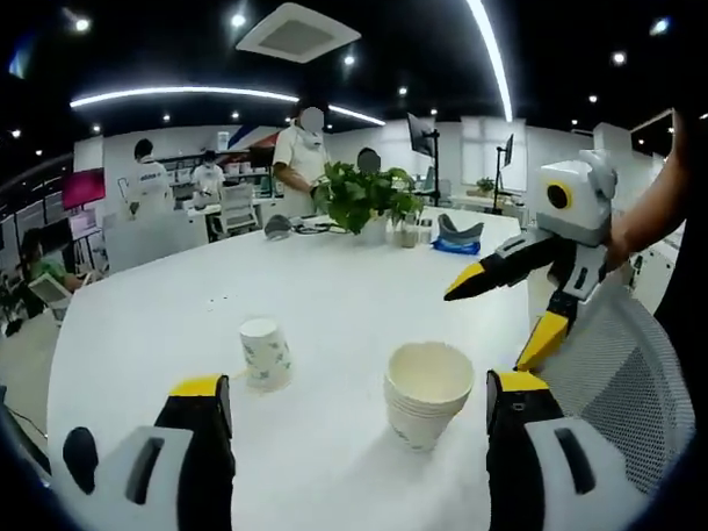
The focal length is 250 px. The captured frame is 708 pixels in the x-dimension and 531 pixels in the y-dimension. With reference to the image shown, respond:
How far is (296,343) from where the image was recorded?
378 millimetres

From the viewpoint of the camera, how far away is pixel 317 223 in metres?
1.270

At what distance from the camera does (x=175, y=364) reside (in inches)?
11.69

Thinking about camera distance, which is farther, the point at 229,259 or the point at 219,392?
the point at 229,259

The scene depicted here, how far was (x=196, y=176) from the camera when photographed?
3.337 m

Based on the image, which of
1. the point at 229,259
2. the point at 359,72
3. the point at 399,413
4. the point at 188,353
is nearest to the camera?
the point at 399,413

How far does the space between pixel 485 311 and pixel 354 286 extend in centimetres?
30.2

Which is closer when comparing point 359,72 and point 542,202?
point 542,202

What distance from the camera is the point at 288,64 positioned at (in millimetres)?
2742

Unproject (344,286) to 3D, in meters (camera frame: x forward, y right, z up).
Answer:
(0.579, -0.023, -0.049)

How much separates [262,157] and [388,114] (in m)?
3.465

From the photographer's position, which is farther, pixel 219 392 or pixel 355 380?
pixel 355 380

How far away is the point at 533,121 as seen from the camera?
372.7 centimetres

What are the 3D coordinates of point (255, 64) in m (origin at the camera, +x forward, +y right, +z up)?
(2.524, -1.479, 2.987)

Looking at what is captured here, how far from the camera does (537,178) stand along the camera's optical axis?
0.166m

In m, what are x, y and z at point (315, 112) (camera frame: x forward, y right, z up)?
(1.498, -0.281, 1.094)

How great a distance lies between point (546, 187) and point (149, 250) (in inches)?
48.40

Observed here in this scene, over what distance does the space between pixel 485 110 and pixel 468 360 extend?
6.160m

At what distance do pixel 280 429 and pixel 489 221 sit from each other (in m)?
1.593

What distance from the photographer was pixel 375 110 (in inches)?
201.14

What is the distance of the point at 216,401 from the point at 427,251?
817 millimetres

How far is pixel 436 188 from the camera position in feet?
7.194

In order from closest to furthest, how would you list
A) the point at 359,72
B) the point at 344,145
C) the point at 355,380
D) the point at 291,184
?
the point at 355,380 < the point at 291,184 < the point at 359,72 < the point at 344,145
